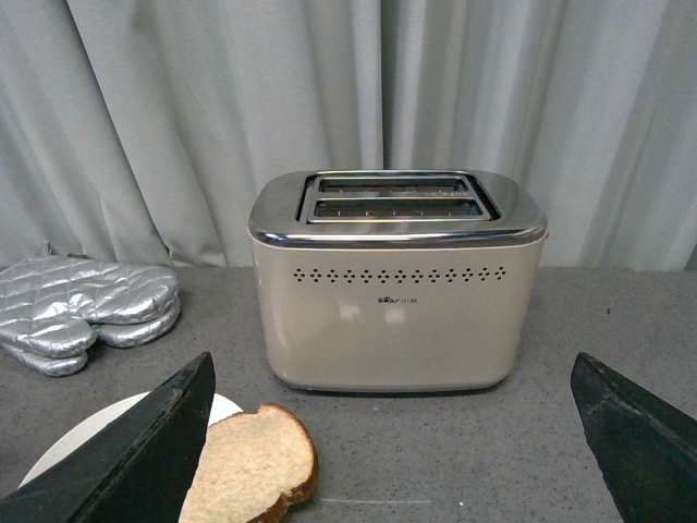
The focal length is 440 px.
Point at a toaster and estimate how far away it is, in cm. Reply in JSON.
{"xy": [395, 275], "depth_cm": 34.0}
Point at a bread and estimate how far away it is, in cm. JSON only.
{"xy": [257, 463], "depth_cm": 33.2}
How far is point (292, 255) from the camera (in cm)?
33.6
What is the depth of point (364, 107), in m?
0.53
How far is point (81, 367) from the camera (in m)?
0.46
